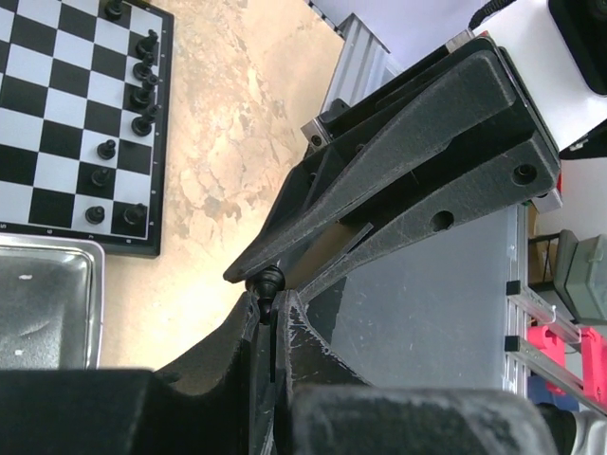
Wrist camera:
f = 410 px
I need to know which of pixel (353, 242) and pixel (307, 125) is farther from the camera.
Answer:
Pixel (307, 125).
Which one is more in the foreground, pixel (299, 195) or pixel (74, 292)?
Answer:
Pixel (299, 195).
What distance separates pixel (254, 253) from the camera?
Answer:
15.3 cm.
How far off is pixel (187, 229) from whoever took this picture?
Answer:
42.4 cm.
